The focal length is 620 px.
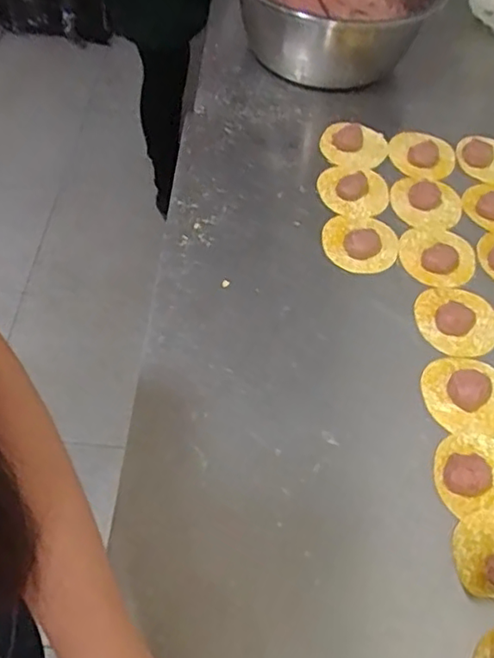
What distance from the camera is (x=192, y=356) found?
58.0 cm

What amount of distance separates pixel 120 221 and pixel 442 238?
3.998 feet

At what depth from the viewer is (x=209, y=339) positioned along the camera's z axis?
0.591 meters

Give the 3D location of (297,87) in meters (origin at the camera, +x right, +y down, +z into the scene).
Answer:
(0.069, -0.327, 0.831)

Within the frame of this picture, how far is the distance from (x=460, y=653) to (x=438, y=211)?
1.499 feet

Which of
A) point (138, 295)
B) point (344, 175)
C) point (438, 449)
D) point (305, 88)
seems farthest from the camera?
point (138, 295)

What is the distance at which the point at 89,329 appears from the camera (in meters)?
1.550

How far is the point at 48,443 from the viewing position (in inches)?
14.66

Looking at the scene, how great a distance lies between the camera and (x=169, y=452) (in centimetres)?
51.9

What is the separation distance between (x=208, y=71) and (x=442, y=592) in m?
0.703

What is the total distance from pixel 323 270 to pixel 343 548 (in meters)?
0.286

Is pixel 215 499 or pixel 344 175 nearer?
pixel 215 499

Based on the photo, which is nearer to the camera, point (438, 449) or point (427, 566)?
point (427, 566)

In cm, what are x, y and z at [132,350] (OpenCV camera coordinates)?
(-27.2, 5.0, 147.2)

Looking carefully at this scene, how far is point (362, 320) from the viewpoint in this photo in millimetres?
612

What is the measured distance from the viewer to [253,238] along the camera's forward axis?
0.680 m

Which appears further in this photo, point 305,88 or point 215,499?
point 305,88

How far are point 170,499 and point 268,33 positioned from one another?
0.617 m

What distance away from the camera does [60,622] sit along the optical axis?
0.348m

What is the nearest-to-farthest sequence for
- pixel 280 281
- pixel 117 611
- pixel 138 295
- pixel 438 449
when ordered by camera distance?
pixel 117 611 → pixel 438 449 → pixel 280 281 → pixel 138 295

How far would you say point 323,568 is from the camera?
1.570 feet

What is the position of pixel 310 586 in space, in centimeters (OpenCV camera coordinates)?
(4.8, 19.3, 47.3)

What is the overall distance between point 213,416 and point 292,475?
0.277ft
